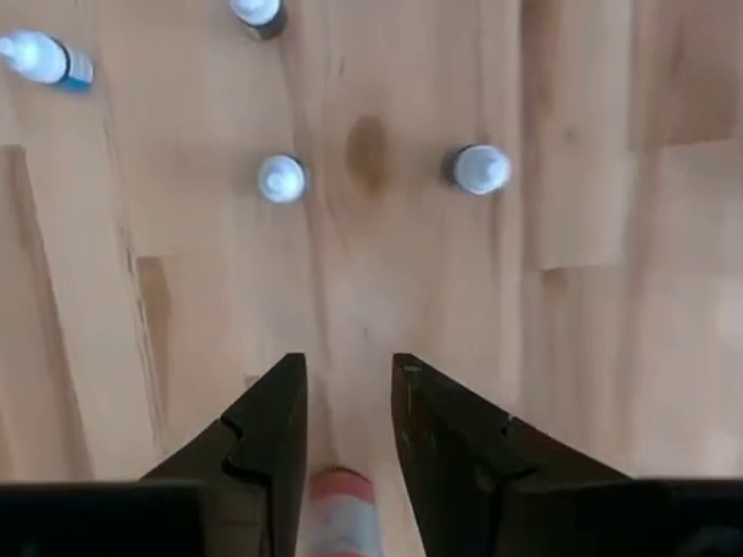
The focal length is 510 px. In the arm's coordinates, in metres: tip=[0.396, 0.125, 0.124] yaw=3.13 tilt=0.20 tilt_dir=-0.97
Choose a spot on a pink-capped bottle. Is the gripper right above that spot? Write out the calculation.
Pink-capped bottle: at (341, 513)
Spot straight below the gripper: (361, 272)
Gap right in the picture ≈ -0.006 m
Gap up in the picture ≈ -0.104 m
Picture right, in the arm's axes = (cos(yaw), sin(yaw)) = (cos(3.13), sin(3.13)) = (-1.000, 0.012)
Picture up, in the arm's axes = (-sin(yaw), cos(yaw)) = (-0.012, -1.000)
Move = gap right * picture right + gap up * picture up = -0.006 * (-1.000, 0.012) + (-0.104) * (-0.012, -1.000) = (0.007, 0.104) m
Target = tip + move = (0.396, 0.125) + (0.007, 0.104) = (0.403, 0.229) m
Length of the move = sqrt(0.007^2 + 0.104^2) = 0.104 m
Lined up (within 0.02 m)? 0.104 >= 0.02, so no
